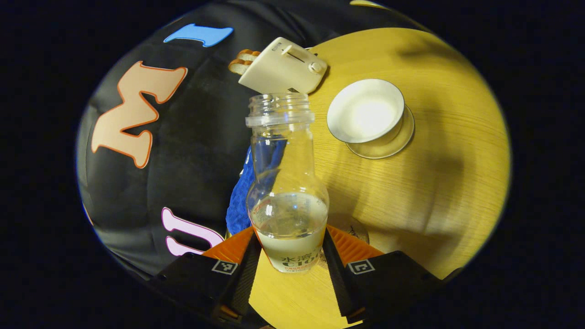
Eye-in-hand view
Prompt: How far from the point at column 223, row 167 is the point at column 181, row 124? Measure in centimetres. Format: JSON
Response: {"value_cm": 20.8}

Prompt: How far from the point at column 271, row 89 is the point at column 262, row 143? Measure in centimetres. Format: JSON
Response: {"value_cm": 31.0}

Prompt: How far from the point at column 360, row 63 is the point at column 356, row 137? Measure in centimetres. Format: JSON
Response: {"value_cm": 22.2}

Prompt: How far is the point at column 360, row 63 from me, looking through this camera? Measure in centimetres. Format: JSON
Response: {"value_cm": 19.8}

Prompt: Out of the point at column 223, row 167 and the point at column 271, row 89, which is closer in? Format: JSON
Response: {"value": "point at column 271, row 89"}

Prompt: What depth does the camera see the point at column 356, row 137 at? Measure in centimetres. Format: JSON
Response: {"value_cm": 13.7}

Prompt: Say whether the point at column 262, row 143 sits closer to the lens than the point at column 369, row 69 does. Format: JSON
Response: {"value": true}

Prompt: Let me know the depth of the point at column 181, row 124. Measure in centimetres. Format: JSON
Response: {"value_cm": 32.0}

